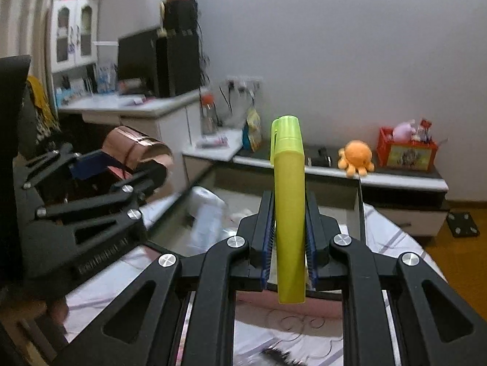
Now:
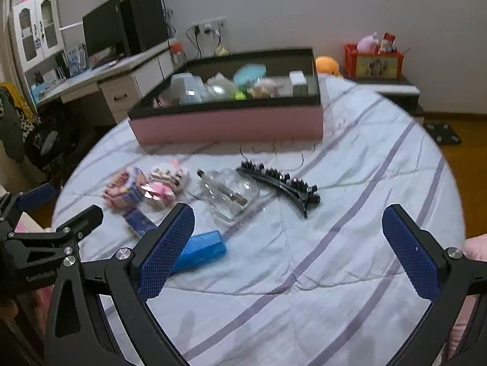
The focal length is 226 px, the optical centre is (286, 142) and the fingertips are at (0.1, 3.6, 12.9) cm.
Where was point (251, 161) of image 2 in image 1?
[279, 347]
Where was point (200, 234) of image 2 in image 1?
out of view
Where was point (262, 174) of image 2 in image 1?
[288, 363]
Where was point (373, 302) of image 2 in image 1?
out of view
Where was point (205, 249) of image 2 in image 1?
out of view
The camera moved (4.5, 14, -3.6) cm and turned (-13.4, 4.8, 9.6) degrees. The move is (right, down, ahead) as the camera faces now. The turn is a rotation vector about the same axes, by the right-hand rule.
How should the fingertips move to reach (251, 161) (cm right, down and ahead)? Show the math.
In image 1: (279, 347)
Lens distortion: too large to triangulate
Depth by eye ~ 23.3 cm
Right of the camera = (x - centre x) * depth / focal length = (251 - 286) * 23.3 / 226 = -3.6 cm
Down from the camera = (y - centre y) * depth / focal length = (161 - 142) * 23.3 / 226 = 2.0 cm
Offset = (right, down, depth) - fingertips = (-3.6, 2.0, 23.3) - (0.1, 3.6, 12.9) = (-3.7, -1.6, 10.4) cm
Between the fingers? no
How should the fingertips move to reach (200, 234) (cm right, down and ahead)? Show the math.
In image 1: out of view, so can't triangulate
Depth by eye ~ 16.2 cm
Right of the camera ~ -6.9 cm
Down from the camera ~ 7.4 cm
Offset = (right, down, depth) - fingertips = (-6.9, 7.4, 16.2) - (0.1, 3.6, 12.9) = (-7.0, 3.8, 3.3) cm
Between the fingers? no
